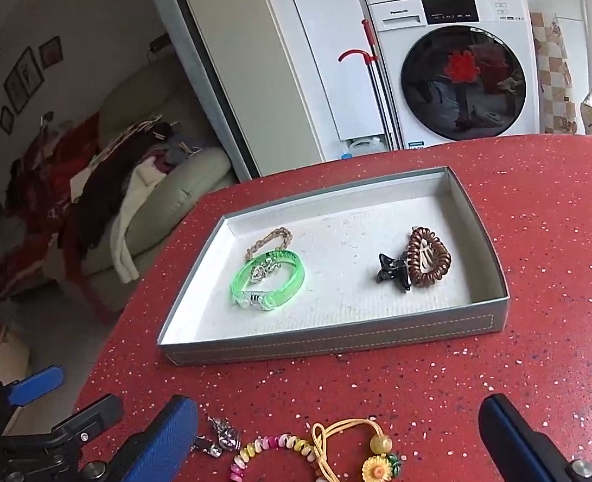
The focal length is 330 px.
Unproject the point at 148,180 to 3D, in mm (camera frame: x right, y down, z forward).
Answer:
(-543, -238, 1138)

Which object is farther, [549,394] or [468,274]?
[468,274]

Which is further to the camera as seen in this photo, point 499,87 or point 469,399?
point 499,87

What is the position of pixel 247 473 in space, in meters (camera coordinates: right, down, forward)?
(-0.038, 0.153, 0.185)

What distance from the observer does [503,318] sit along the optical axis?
19.2 cm

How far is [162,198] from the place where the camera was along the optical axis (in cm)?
102.8

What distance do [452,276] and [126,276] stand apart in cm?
114.8

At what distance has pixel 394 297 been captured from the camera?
262 mm

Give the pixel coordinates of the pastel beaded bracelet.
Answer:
(279, 478)

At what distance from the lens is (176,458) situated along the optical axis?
0.262ft

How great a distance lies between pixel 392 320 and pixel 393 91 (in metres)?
1.20

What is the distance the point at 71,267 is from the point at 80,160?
38.64 inches

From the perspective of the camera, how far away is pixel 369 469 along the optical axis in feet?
0.49

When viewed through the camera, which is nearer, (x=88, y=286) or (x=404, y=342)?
(x=404, y=342)

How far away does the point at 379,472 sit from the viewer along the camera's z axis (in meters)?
0.15

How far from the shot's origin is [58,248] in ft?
3.92

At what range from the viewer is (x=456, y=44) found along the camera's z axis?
97.8 centimetres

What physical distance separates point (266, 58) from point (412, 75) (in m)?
0.54
